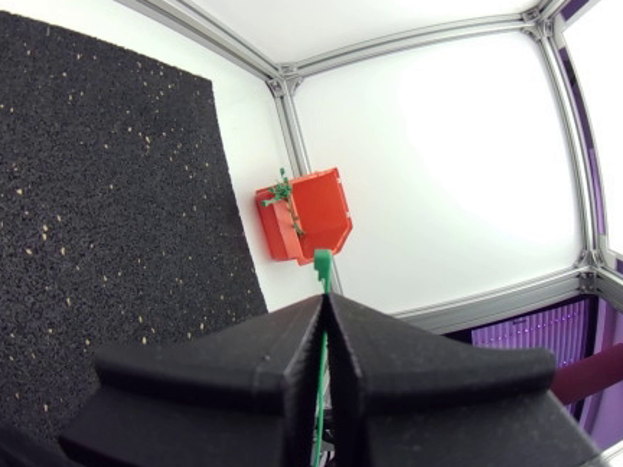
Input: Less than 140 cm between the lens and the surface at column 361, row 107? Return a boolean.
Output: true
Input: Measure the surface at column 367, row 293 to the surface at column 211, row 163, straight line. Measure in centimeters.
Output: 59.8 cm
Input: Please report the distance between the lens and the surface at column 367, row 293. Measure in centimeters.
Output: 88.7 cm
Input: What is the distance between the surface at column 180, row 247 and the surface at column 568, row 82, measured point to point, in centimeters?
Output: 95.1 cm
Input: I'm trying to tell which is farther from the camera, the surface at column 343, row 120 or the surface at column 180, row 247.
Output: the surface at column 343, row 120
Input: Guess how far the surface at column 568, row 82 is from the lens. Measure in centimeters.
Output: 59.4 cm
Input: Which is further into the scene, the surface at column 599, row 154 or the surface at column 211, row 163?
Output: the surface at column 599, row 154
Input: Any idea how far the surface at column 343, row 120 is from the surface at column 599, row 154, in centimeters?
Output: 68.8 cm
